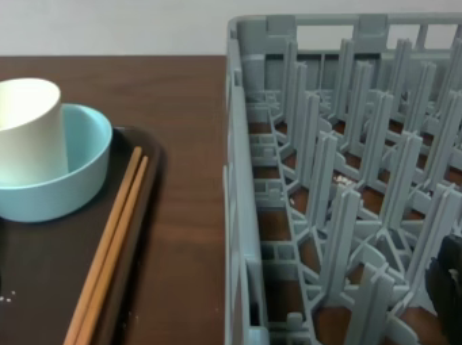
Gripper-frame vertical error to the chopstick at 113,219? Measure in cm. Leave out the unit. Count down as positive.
13.9
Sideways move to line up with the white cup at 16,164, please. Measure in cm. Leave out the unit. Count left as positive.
13.7
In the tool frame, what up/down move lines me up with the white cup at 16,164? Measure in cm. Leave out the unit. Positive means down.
8.9
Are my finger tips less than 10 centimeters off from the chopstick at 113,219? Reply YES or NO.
NO
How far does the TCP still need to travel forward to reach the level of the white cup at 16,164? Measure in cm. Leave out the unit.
19.6
